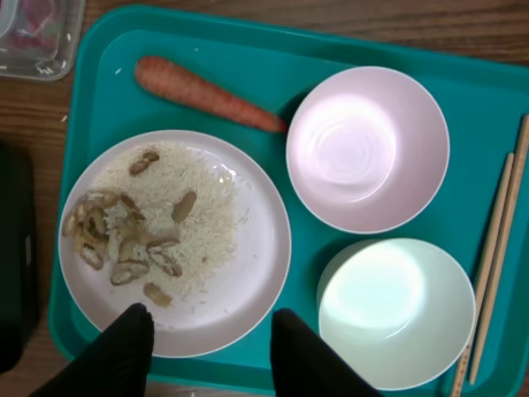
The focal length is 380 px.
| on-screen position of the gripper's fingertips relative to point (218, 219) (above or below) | below |
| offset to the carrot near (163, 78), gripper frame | left: 1.4 in, up: 1.0 in, forward: 8.6 in |
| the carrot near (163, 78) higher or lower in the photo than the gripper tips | higher |
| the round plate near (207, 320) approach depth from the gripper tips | 6.7 in |
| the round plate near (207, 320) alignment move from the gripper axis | left: 0.2 in, down: 6.7 in |
